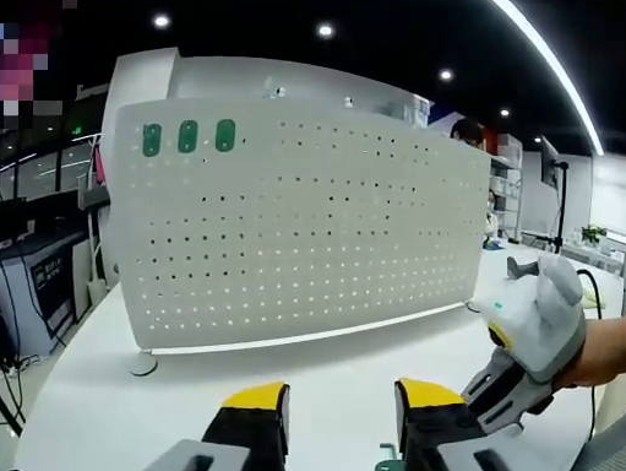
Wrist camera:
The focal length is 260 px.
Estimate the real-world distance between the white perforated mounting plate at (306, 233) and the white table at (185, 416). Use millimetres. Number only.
297
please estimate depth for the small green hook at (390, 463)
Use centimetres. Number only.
16
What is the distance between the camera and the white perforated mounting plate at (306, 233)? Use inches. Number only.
15
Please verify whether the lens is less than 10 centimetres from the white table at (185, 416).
No.
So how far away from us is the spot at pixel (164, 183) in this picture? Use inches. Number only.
12
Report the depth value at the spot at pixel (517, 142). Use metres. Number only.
3.71
